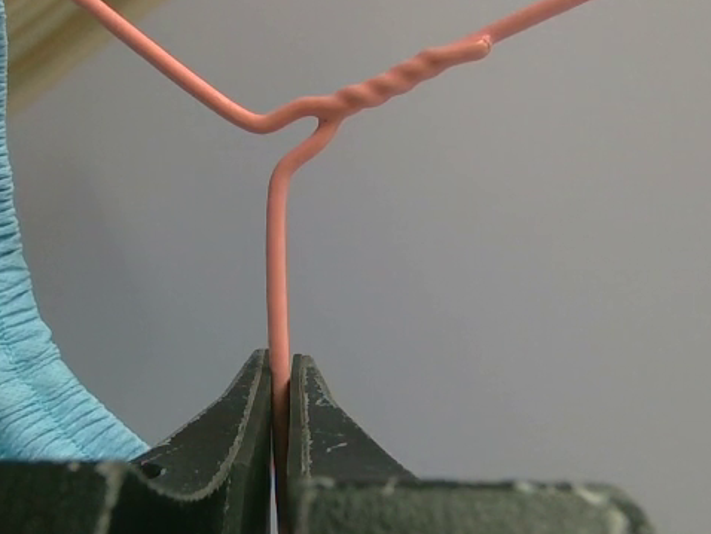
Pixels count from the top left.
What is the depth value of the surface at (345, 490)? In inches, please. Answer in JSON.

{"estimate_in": 1.3}

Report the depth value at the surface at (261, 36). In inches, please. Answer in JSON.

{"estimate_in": 16.1}

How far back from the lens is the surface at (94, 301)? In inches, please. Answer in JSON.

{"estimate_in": 17.4}

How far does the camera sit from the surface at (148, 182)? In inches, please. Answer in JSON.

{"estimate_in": 16.8}

